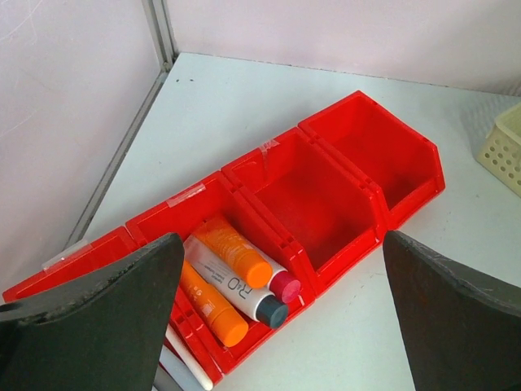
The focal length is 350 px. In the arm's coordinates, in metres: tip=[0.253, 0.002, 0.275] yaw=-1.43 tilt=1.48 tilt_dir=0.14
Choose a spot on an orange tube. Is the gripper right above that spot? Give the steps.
Orange tube: pixel (215, 232)
Where the gripper would land: (276, 361)
Offset right in the image ≈ -0.072 m
Offset up in the image ≈ 0.126 m
Image right, in the arm's axes = (cos(yaw), sin(yaw)) = (cos(-1.43), sin(-1.43)) = (0.140, -0.990)
Image up, in the arm's axes = (-sin(yaw), cos(yaw)) = (0.990, 0.140)
Move = offset right × image right + offset up × image up = -0.072 × (0.140, -0.990) + 0.126 × (0.990, 0.140) = (0.115, 0.089) m
Target = tip + move = (0.253, 0.002) + (0.115, 0.089) = (0.368, 0.091) m
Distance to move = √(0.115² + 0.089²) = 0.145 m
Lined up (within 0.02 m)? 0.145 ≥ 0.02, so no
